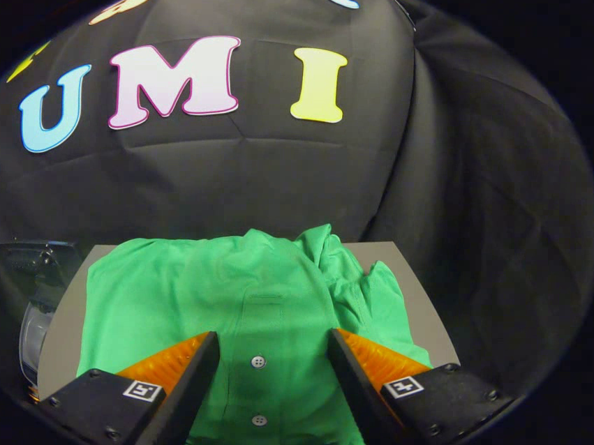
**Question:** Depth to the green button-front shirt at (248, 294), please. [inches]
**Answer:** Looks like 6.4in.

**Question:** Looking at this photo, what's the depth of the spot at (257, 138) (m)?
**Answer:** It's about 0.606m away.

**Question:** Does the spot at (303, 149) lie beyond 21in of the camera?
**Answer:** Yes.

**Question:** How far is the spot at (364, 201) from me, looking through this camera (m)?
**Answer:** The camera is 0.845m from the spot at (364, 201).

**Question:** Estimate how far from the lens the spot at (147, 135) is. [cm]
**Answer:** It's 48.4cm away.

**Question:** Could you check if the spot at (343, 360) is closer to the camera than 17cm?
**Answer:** Yes.

